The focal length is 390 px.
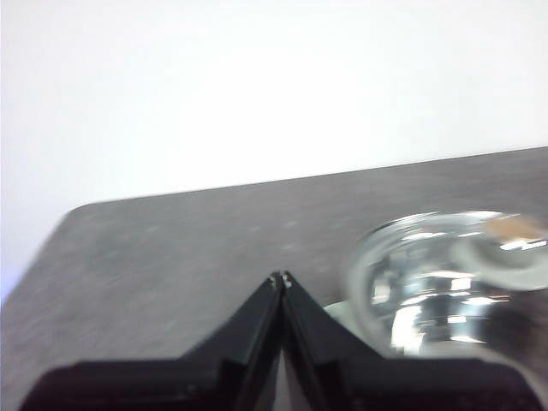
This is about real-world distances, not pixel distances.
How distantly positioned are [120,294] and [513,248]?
487mm

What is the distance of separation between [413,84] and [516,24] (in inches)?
9.24

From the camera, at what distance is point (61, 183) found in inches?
30.80

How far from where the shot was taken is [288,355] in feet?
0.36

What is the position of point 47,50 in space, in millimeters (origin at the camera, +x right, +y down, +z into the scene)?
(-400, -268, 670)

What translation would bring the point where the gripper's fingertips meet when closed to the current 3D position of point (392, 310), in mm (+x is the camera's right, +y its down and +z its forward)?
(110, 76, 252)

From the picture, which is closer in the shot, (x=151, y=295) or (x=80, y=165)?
(x=151, y=295)

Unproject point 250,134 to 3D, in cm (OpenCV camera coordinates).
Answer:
(-6.2, -14.9, 80.4)

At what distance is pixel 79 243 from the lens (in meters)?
0.68

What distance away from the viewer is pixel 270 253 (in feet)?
2.00

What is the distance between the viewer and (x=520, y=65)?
830 mm

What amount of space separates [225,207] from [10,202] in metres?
0.43

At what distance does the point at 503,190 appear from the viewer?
734mm

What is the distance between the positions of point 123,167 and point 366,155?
1.701 ft

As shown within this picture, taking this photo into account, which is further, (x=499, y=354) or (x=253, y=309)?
(x=499, y=354)

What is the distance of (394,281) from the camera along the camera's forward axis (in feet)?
1.27

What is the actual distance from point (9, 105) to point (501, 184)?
925 mm

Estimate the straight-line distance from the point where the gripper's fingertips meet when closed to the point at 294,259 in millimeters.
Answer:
466

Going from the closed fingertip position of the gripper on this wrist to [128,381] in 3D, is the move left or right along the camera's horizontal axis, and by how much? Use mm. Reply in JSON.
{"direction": "left", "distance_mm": 21}

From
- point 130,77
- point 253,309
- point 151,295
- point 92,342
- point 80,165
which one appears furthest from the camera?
point 80,165

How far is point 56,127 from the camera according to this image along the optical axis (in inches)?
28.84

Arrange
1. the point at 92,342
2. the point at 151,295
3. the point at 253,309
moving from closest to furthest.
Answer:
the point at 253,309 → the point at 92,342 → the point at 151,295

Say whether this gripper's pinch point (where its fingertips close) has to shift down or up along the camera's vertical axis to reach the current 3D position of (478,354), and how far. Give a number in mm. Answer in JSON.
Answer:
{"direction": "down", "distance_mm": 131}

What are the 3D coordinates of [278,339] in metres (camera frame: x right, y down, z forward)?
(-0.001, 0.039, 0.115)

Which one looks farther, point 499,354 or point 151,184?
point 151,184

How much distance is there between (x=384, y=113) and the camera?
0.83m

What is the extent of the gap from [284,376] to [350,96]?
58.0cm
